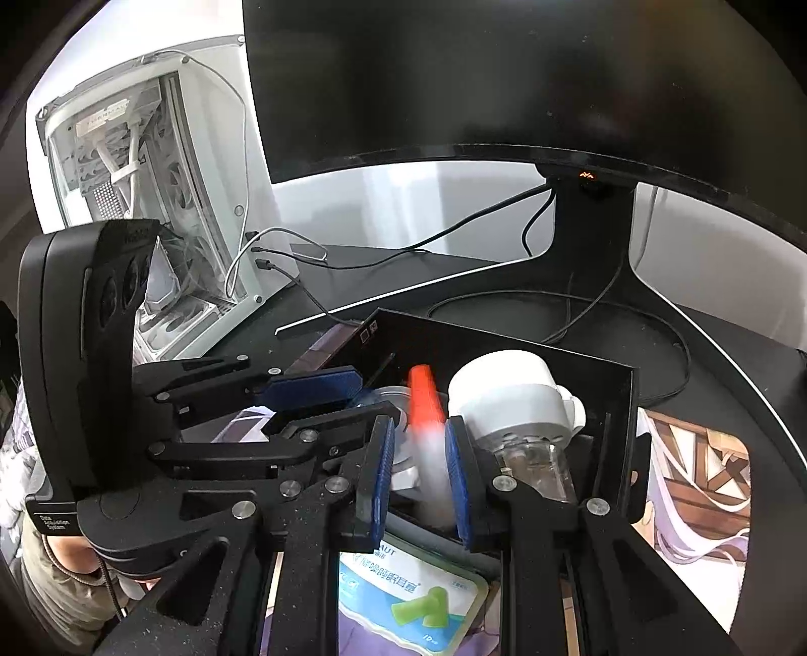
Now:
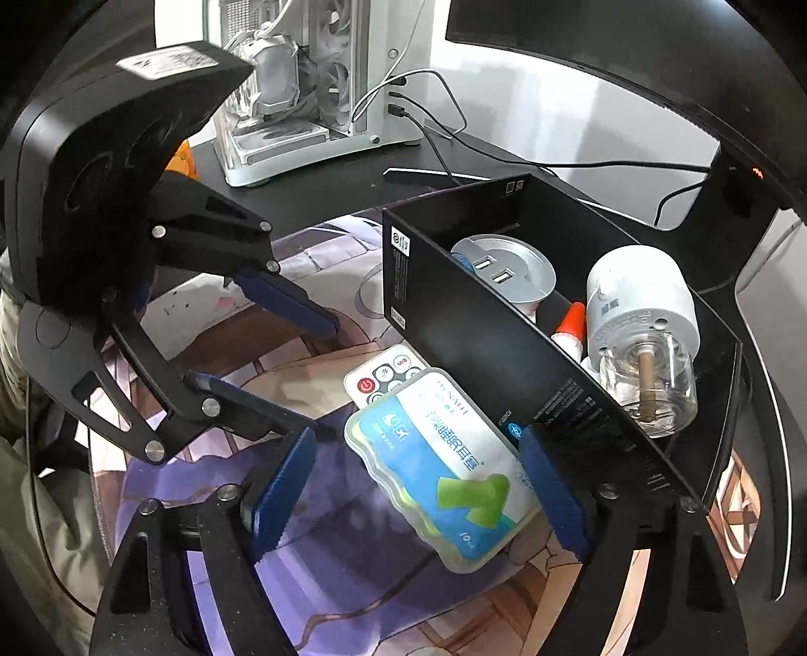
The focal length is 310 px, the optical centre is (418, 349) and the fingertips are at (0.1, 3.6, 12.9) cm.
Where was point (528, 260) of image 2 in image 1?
[401, 402]
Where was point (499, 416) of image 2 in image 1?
[418, 544]
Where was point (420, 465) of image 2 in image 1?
[374, 601]
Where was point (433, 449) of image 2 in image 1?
[378, 587]
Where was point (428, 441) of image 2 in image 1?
[373, 583]
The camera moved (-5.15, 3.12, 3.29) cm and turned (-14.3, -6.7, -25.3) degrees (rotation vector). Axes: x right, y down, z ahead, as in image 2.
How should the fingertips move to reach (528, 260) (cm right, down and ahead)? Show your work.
Match in image 1: (401, 402)
Lens distortion: too large to triangulate
Depth ≈ 15.5 cm
Right of the camera ≈ 6.0 cm
Down from the camera ≈ -4.8 cm
Offset = (right, down, depth) - fingertips = (6.0, -4.8, 15.5) - (0.1, 3.6, 12.9) = (5.9, -8.4, 2.6) cm
Is that point where the fingertips would close? no
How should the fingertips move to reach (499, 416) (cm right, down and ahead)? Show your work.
Match in image 1: (418, 544)
Lens distortion: too large to triangulate
Depth ≈ 13.3 cm
Right of the camera ≈ 3.6 cm
Down from the camera ≈ 3.0 cm
Offset = (right, down, depth) - fingertips = (3.6, 3.0, 13.3) - (0.1, 3.6, 12.9) = (3.5, -0.6, 0.4) cm
Is that point where the fingertips would close? maybe
